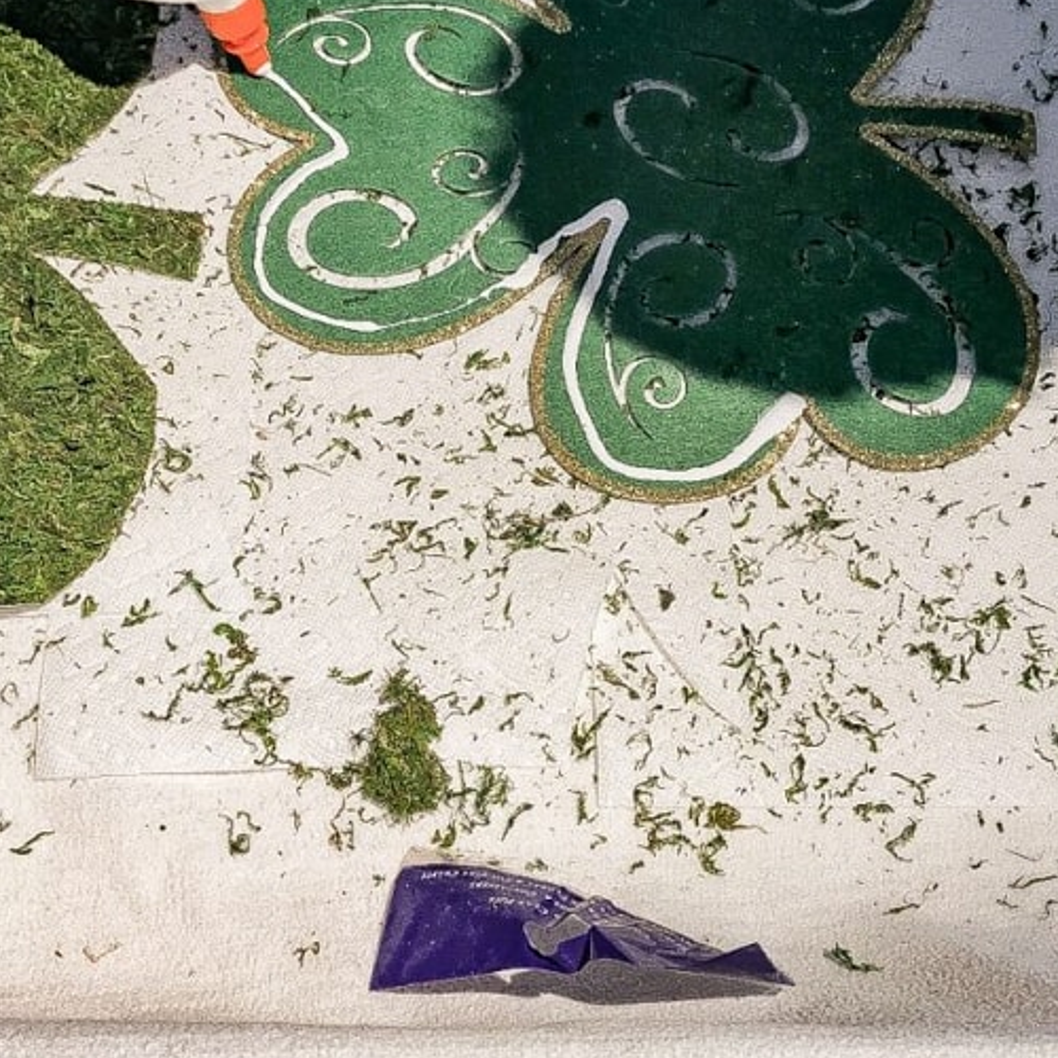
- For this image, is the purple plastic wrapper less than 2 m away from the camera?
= yes
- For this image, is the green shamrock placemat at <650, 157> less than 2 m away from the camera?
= yes
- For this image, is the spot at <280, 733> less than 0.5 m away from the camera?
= no
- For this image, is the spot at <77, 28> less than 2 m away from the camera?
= yes
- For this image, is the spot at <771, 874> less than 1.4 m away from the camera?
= yes
